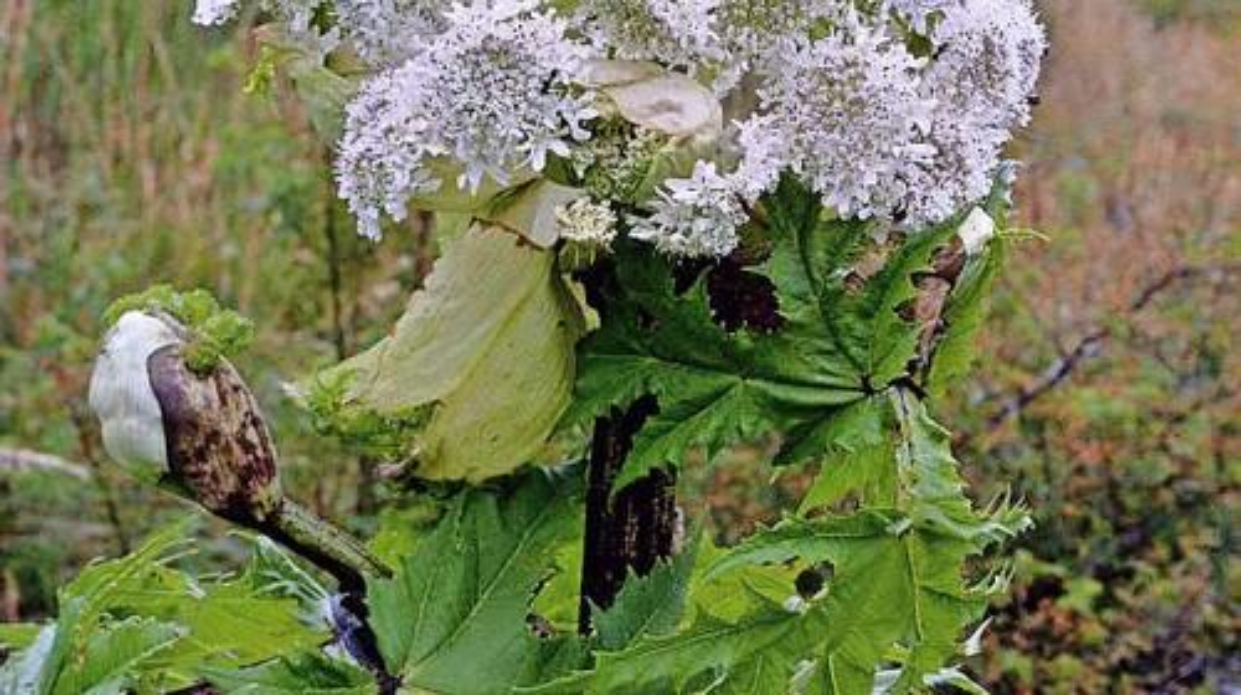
Say how far the green bract seen at (475, 358) is from the hairy bud sheath seen at (204, 440). Reply in plain English.
approx 11.0 centimeters
Estimate how far from the lens the large lobed leaf seen at (755, 366) is. Reply in plain English.
Somewhere near 110.4 centimeters.
From where this photo was taken, how far away is the brown twig seen at (1093, 343)? Reply in plain English.
About 257.5 centimeters from the camera.
Estimate how far from the lens the thick plant stem seen at (621, 515) is. Reply in plain English.
118.4 centimeters or so.
what depth is the hairy bud sheath at
Reply in plain English.
Looks like 116.4 centimeters.
Is the spot at pixel (127, 234) set back farther from the camera than the green bract seen at (475, 358)? Return a boolean.
true
